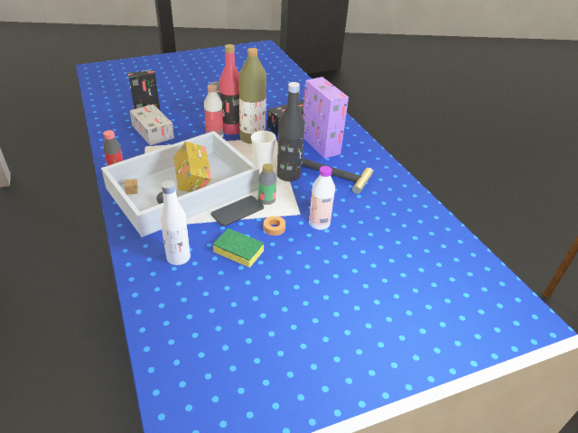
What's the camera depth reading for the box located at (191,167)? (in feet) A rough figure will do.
4 ft
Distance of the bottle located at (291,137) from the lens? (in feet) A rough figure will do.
5 ft
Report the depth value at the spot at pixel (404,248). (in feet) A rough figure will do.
4 ft
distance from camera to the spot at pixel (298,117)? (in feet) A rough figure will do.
4 ft
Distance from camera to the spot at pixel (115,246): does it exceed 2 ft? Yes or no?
Yes
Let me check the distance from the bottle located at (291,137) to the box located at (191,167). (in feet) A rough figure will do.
1 ft
